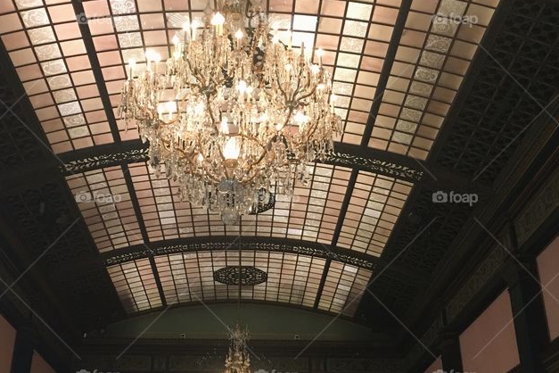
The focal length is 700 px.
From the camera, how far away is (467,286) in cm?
1501

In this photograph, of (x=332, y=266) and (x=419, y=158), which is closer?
(x=419, y=158)

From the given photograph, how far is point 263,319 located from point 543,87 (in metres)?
13.4

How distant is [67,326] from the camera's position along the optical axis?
18538 mm

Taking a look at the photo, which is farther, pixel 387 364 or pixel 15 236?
pixel 387 364

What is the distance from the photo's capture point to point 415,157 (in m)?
13.7

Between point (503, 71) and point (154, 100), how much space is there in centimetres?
554

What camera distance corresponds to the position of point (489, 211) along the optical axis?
13087 millimetres

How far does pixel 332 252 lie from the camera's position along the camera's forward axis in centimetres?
1830

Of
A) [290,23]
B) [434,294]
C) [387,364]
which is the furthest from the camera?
[387,364]

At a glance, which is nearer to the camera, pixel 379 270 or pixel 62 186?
pixel 62 186

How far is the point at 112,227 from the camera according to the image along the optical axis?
661 inches

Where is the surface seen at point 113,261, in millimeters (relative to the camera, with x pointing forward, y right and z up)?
(17846, -4295, -1951)

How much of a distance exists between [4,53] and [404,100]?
670 centimetres

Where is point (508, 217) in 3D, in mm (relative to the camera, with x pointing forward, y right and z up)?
(12510, 4077, -553)

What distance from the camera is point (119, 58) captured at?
11.8 meters

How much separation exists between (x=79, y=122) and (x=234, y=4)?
6057 millimetres

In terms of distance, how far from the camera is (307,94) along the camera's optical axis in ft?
25.4

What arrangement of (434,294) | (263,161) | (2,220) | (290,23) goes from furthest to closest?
(434,294) → (2,220) → (290,23) → (263,161)

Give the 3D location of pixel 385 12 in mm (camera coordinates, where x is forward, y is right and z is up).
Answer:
(10842, 1621, 2650)

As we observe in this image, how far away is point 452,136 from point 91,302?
11.4 m

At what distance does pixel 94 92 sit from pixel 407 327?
1099 centimetres

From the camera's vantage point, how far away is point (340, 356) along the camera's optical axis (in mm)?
20811
